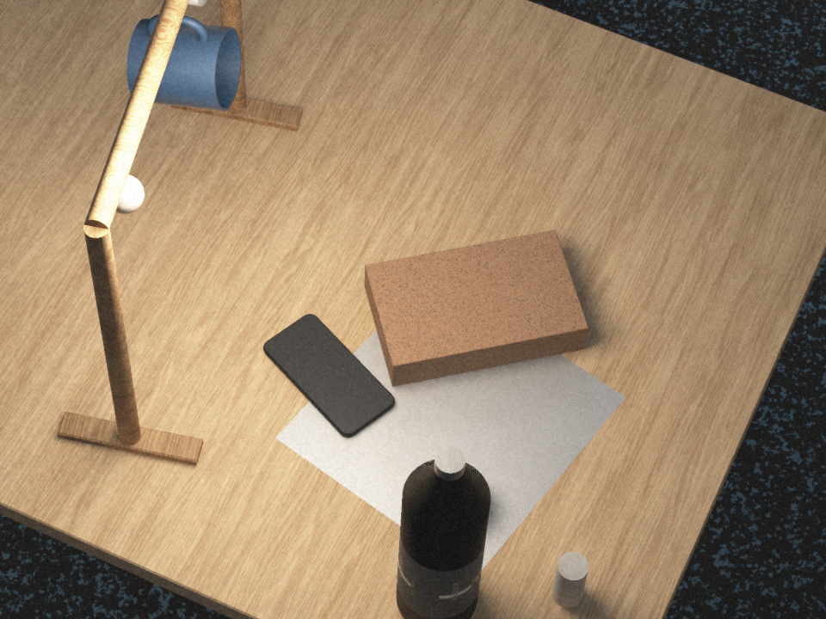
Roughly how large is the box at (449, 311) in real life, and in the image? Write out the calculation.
Actual span ~ 23.4 cm
Edges: (376, 326), (574, 287)
Span in pixels = sqrt((574 - 376)**2 + (326 - 287)**2) = 202 px
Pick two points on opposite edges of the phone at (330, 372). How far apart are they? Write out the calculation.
Actual span ~ 7.5 cm
Edges: (305, 396), (351, 353)
Span in pixels = sqrt((351 - 305)**2 + (396 - 353)**2) = 63 px
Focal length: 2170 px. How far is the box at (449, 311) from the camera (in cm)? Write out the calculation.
Depth = focal length * actual span / span in pixels = 2170 * 23.4 / 202 = 251.4 cm
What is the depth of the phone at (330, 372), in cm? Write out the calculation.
Depth = focal length * actual span / span in pixels = 2170 * 7.5 / 63 = 258.3 cm
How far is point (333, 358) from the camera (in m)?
2.49
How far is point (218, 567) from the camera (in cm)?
235.5
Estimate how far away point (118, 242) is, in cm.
257.7
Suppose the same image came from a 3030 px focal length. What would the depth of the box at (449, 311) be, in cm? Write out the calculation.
Depth = focal length * actual span / span in pixels = 3030 * 23.4 / 202 = 351.0 cm
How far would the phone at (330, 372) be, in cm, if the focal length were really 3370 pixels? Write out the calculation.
Depth = focal length * actual span / span in pixels = 3370 * 7.5 / 63 = 401.2 cm
